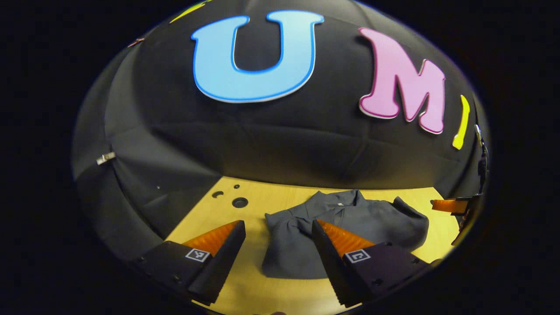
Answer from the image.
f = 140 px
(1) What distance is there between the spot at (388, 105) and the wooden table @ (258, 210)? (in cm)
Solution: ~46.8cm
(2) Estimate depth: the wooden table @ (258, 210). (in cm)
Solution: ~38.1cm
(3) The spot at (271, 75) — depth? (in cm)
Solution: ~23.7cm
